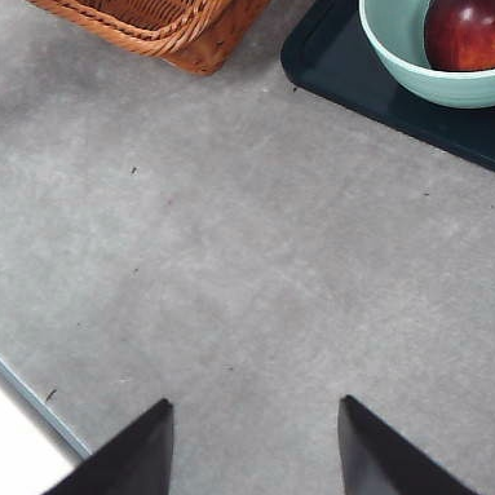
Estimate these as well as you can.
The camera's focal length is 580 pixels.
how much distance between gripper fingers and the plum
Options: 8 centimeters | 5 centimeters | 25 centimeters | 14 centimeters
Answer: 25 centimeters
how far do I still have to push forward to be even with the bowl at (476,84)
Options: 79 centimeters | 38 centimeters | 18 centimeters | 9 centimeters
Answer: 18 centimeters
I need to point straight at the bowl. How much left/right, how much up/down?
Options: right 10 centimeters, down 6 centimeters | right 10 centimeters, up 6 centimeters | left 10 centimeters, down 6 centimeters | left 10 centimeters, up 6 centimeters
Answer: right 10 centimeters, up 6 centimeters
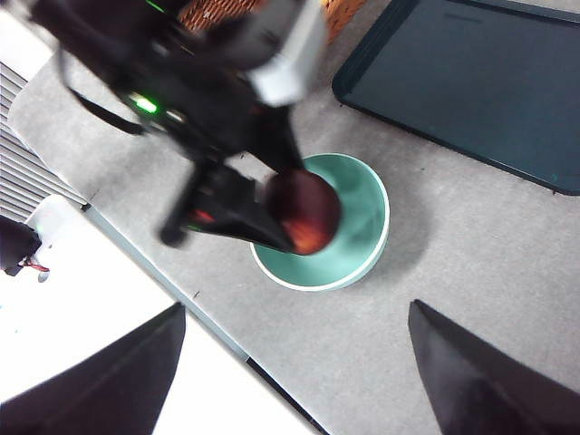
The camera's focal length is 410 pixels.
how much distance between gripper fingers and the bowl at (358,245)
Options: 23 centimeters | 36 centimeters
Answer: 23 centimeters
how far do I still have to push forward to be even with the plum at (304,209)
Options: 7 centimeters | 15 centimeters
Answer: 15 centimeters
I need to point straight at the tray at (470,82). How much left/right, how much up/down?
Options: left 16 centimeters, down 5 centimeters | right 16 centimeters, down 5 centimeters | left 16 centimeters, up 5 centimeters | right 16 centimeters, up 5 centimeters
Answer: right 16 centimeters, up 5 centimeters
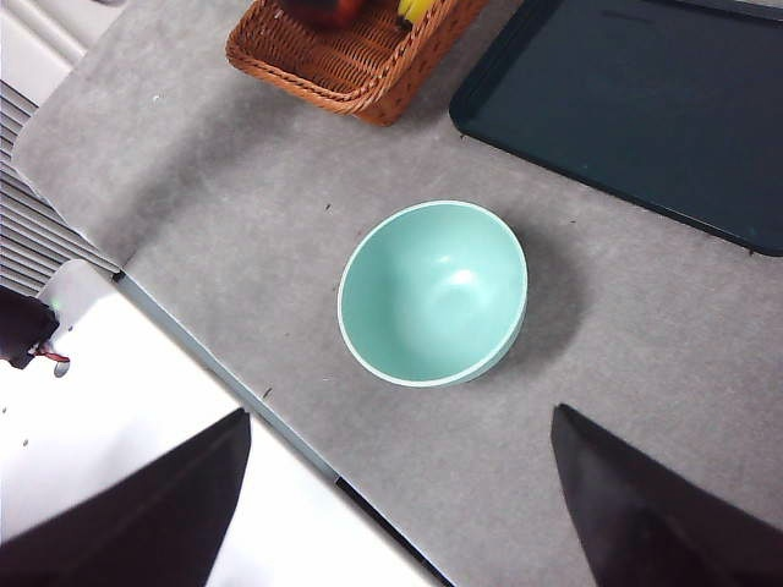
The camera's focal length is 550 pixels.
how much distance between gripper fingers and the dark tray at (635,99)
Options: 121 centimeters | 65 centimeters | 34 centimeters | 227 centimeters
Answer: 34 centimeters
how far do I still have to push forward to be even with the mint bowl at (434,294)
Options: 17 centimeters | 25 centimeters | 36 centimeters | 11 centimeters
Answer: 25 centimeters
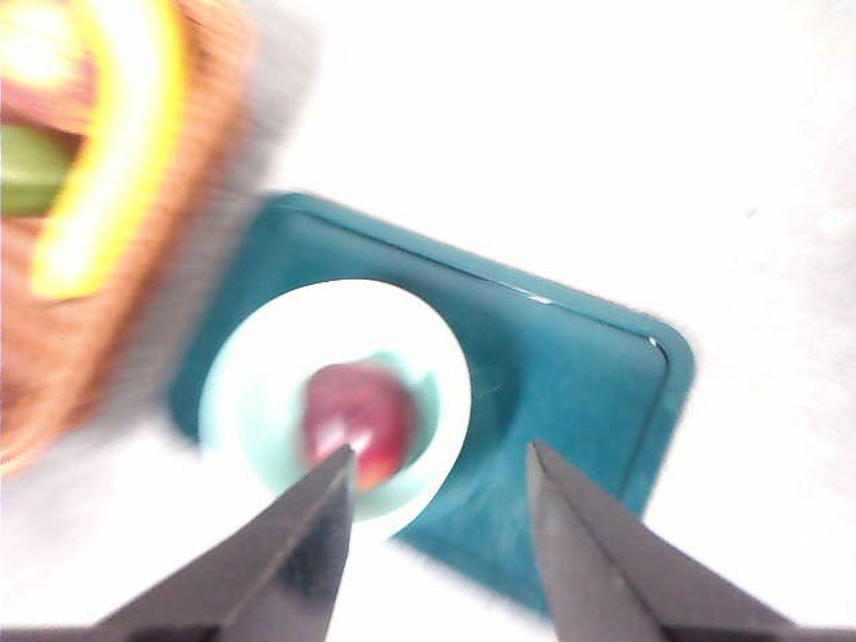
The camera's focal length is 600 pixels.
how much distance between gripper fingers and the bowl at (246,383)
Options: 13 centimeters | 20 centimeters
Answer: 20 centimeters
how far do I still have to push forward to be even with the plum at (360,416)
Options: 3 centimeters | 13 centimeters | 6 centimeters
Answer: 13 centimeters
